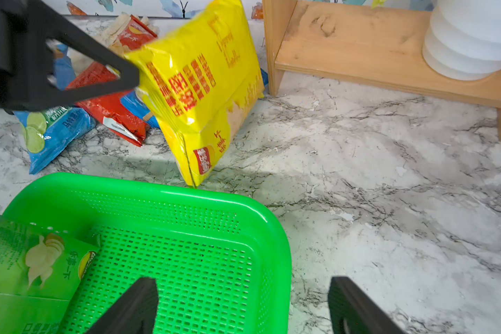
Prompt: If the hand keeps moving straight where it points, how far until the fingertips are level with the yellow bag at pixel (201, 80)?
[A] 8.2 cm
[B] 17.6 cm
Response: B

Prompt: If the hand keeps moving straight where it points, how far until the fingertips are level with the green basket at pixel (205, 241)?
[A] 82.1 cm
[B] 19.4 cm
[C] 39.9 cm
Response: B

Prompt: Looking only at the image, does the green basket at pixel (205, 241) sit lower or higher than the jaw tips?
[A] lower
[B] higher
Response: B

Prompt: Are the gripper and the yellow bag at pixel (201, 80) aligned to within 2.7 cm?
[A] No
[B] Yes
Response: A

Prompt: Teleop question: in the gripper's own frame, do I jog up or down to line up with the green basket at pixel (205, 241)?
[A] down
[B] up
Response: A

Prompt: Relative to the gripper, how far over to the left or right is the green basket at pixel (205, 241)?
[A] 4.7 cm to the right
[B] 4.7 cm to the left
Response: B

